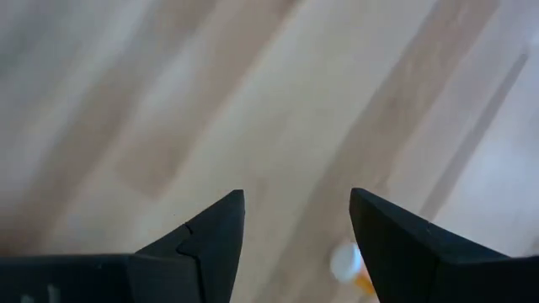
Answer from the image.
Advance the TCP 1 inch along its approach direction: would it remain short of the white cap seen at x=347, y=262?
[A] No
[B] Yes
[B] Yes
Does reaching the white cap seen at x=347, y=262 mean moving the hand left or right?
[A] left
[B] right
[B] right
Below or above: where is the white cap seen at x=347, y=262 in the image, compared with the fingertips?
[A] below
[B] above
[A] below
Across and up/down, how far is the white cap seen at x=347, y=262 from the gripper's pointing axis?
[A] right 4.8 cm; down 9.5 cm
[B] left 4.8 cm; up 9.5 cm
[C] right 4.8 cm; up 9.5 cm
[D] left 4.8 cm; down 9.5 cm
[A] right 4.8 cm; down 9.5 cm
